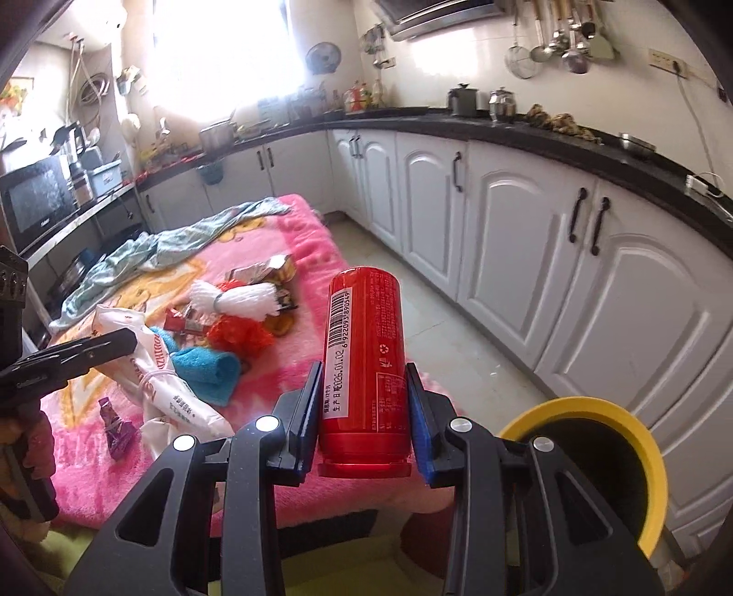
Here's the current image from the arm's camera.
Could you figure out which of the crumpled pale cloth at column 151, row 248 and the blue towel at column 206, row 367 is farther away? the crumpled pale cloth
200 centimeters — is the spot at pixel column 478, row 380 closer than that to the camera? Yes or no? yes
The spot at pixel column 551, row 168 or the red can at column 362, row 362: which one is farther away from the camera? the spot at pixel column 551, row 168
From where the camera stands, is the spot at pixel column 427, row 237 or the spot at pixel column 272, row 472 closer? the spot at pixel column 272, row 472
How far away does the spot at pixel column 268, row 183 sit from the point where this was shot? 158.6 centimeters
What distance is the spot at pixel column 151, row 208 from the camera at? 131.3 centimeters
